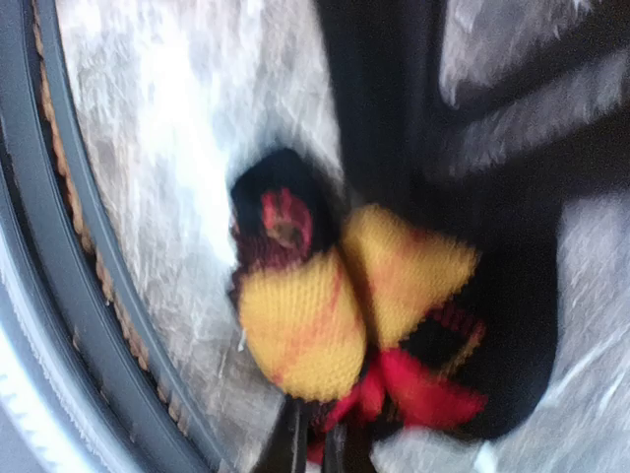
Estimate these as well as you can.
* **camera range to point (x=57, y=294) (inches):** 4.0
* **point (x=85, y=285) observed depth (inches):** 3.9
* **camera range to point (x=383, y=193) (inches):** 3.3
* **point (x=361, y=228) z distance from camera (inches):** 3.2
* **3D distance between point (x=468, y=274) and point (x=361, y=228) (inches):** 1.3
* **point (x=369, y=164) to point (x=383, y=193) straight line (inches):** 0.3
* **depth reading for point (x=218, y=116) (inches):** 3.1
